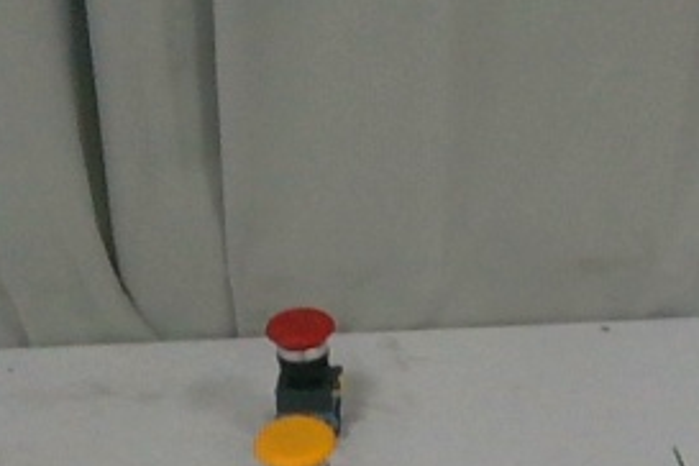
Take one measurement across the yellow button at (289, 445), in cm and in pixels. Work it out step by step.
Actual size ≈ 3.7 cm
Opposite edges: (254, 445), (334, 445)
Size in the image = 334 − 254 = 80 px
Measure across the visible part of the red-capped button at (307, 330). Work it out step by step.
Actual size ≈ 3.7 cm
Opposite edges: (267, 330), (334, 330)
Size in the image = 334 − 267 = 67 px
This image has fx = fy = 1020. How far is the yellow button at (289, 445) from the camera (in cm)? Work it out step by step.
Distance = focal length × actual size / size in the image = 1020 × 3.7 / 80 = 47.2 cm
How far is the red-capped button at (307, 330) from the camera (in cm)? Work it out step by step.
Distance = focal length × actual size / size in the image = 1020 × 3.7 / 67 = 56.3 cm
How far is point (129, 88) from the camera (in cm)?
57.6
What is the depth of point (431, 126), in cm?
60.6
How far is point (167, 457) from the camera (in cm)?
59.2
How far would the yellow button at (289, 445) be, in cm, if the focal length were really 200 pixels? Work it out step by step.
Distance = focal length × actual size / size in the image = 200 × 3.7 / 80 = 9.2 cm
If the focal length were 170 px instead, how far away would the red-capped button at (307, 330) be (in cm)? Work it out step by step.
Distance = focal length × actual size / size in the image = 170 × 3.7 / 67 = 9.4 cm
